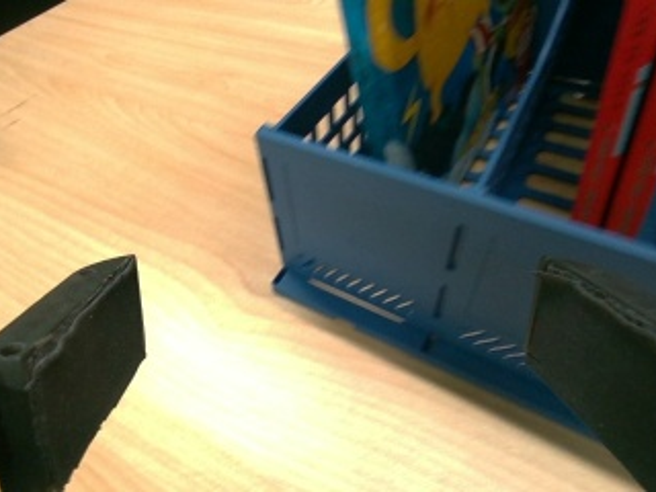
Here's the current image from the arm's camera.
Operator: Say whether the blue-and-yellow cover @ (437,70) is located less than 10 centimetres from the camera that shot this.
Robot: No.
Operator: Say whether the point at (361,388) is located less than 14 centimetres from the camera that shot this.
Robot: No.
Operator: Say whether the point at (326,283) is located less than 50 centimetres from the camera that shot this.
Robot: Yes.
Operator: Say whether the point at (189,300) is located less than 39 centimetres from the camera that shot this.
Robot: Yes.
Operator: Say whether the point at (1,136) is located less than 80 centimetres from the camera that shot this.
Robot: Yes.
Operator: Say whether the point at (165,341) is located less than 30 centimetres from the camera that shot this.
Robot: Yes.
